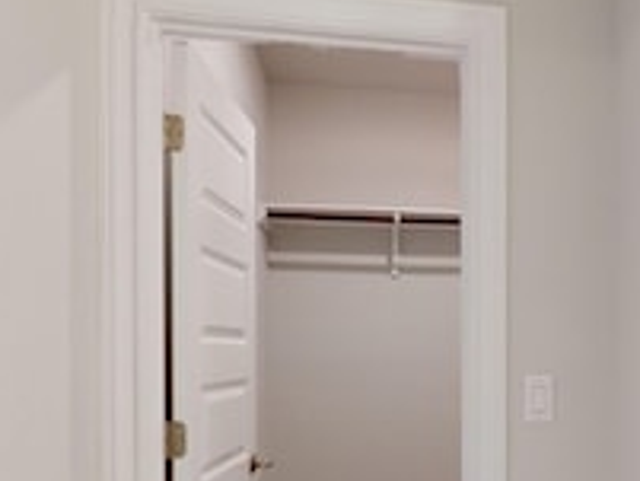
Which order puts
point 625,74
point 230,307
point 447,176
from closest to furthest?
point 625,74 < point 230,307 < point 447,176

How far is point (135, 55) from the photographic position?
207cm

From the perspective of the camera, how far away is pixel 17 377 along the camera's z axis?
158 centimetres

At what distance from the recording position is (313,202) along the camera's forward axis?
452 centimetres

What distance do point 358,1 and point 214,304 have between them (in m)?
0.90

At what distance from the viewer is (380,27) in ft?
6.66

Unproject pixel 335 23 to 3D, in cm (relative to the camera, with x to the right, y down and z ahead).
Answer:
(7, -51, 203)

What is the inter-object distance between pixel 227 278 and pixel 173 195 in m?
0.41

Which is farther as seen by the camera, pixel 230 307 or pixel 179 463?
pixel 230 307

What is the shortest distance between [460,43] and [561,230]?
53 centimetres

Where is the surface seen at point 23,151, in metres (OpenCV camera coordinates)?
(-0.48, -0.14, 1.66)

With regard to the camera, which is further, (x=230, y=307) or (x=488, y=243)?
(x=230, y=307)

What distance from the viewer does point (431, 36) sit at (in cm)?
202

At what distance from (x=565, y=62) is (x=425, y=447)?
2.91 metres

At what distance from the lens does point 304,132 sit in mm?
4560

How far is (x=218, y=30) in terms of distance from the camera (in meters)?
2.08

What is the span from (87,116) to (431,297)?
9.12 ft

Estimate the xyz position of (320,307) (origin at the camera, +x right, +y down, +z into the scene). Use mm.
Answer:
(44, 379, 4503)

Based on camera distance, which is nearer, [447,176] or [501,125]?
[501,125]

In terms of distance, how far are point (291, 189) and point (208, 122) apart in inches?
84.9

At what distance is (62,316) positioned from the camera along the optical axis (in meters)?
1.80

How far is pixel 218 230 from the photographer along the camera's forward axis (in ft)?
7.89

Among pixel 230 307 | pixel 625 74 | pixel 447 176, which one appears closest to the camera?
pixel 625 74
